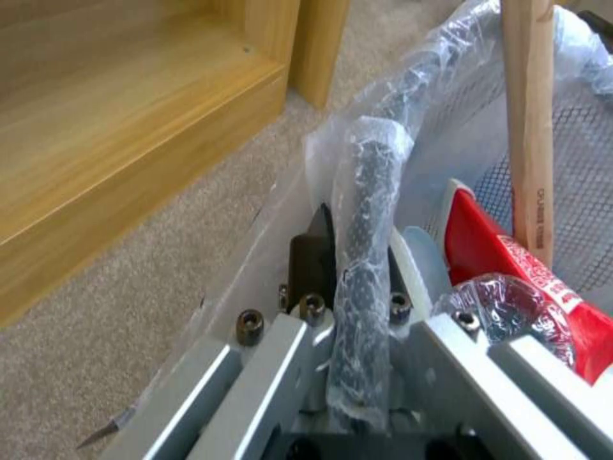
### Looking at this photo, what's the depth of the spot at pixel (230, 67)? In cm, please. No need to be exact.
55 cm.

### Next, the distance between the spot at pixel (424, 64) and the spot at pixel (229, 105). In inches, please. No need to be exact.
I get 17 in.

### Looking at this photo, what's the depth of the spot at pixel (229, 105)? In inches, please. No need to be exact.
It's about 20 in away.

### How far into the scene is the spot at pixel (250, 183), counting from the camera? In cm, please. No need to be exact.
About 55 cm.

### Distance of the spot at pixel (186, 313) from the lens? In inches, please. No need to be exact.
Somewhere near 16 in.

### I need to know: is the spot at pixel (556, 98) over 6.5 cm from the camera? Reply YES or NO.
YES

